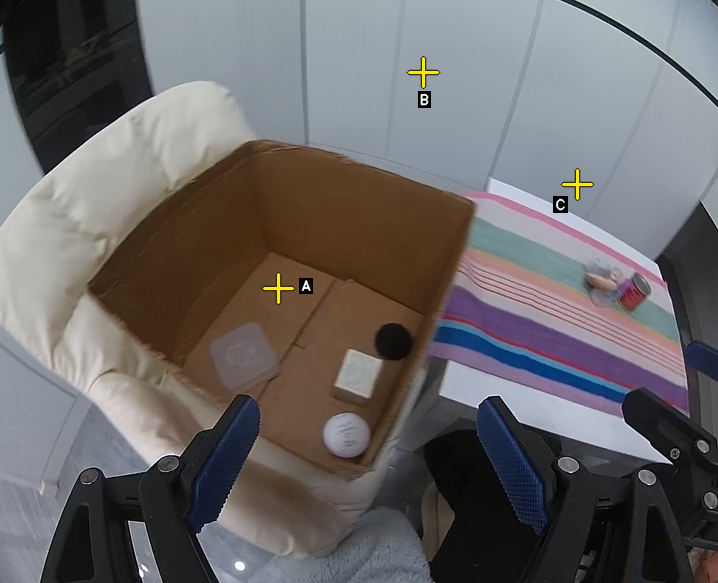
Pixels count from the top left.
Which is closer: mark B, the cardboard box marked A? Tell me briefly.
The cardboard box marked A is closest.
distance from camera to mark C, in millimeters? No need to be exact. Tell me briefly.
Depth: 984 mm.
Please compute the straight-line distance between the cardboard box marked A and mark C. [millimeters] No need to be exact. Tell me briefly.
The distance is about 1210 mm.
